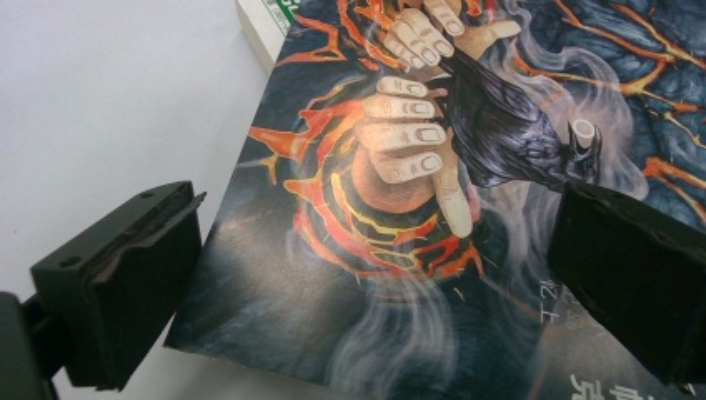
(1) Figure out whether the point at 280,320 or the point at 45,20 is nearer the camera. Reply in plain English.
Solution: The closer one is the point at 280,320.
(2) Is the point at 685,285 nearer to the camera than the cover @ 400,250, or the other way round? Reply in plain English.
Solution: the point at 685,285
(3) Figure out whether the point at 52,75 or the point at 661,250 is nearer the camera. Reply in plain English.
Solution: The point at 661,250 is closer.
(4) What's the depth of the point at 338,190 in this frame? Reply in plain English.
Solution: It's about 9.0 cm away.
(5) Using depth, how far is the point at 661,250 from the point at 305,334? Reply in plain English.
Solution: ~6.8 cm
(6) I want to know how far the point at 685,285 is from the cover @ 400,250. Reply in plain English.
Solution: Around 5.2 cm.
